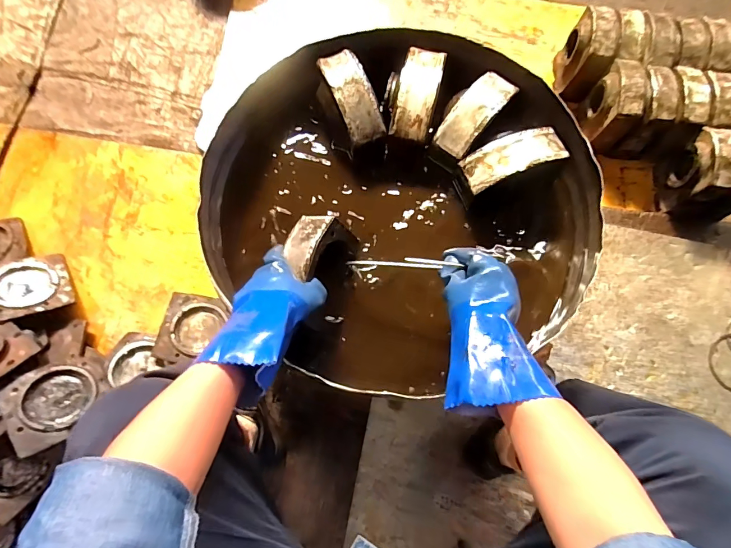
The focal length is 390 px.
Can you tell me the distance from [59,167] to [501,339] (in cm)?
124.0

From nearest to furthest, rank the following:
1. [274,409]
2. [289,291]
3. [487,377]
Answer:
1. [487,377]
2. [289,291]
3. [274,409]

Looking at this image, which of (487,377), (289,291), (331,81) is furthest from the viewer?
(331,81)

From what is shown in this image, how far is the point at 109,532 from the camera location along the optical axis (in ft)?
0.872

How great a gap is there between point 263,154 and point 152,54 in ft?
2.735

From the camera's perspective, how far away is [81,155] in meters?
1.092

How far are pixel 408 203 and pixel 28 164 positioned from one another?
1.104m

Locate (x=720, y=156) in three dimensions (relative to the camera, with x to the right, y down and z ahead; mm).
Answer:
(788, -261, 839)

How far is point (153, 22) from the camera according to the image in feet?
3.978

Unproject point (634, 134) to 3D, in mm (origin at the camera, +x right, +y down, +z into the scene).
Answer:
(673, -349, 955)

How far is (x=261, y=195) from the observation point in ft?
2.089

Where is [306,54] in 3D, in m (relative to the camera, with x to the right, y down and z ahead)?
(-0.092, -0.348, 0.628)

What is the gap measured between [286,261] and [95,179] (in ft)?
2.785

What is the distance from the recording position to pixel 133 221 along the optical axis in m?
1.027

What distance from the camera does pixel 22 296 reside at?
3.024 ft

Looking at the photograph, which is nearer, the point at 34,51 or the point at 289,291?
the point at 289,291

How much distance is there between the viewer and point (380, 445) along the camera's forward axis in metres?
0.818

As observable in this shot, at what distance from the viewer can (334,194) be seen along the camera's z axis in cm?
64.5

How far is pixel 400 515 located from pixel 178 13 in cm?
150.0

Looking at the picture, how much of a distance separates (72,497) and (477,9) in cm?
146.6

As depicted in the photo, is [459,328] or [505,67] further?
[505,67]

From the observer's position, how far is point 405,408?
0.828 m
